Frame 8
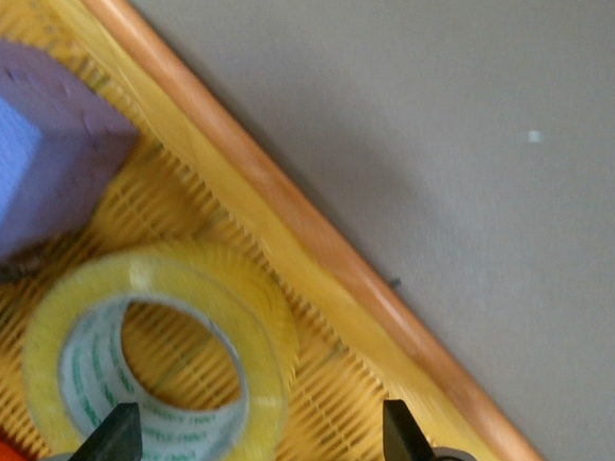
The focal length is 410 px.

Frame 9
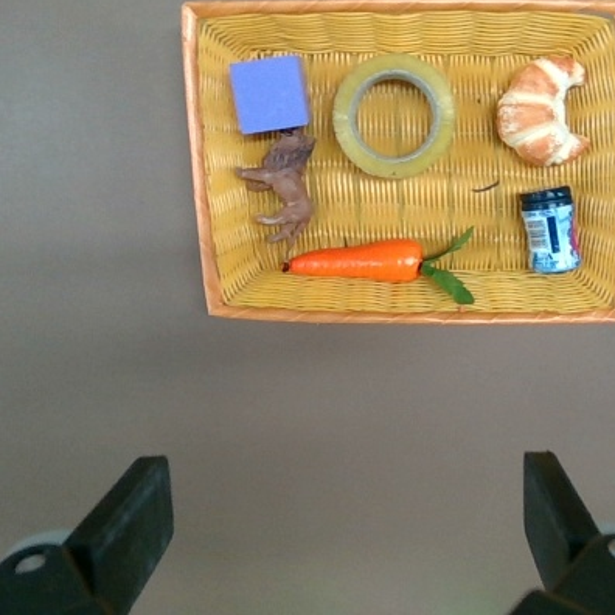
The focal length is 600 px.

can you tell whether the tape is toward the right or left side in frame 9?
Right
